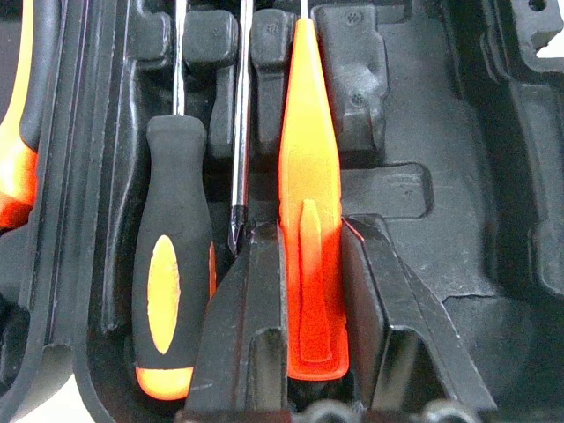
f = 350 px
(1) What's the range from the camera to the orange screwdriver at (308, 264) (m)? A rough figure will do.
Solution: 0.09
(2) Quick check: how far is the orange screwdriver at (308, 264) from the surface at (489, 108) (m)? A rough figure will do.
Solution: 0.08
(3) Say the depth of the surface at (129, 387). (Unit: m) A rough figure will do.
Solution: 0.10
(4) What's the camera's distance to the surface at (174, 349) (m)? A rough figure will do.
Solution: 0.09
(5) Measure the surface at (137, 187) to the surface at (174, 349), straight line. (Unit: m) A rough figure will do.
Solution: 0.05
(6) Q: distance between the surface at (129, 387) and the surface at (35, 152) (m)? A rough figure will do.
Solution: 0.08
(7) Please give distance of the surface at (322, 168) from the surface at (418, 55). (Unit: m) A rough figure will do.
Solution: 0.06
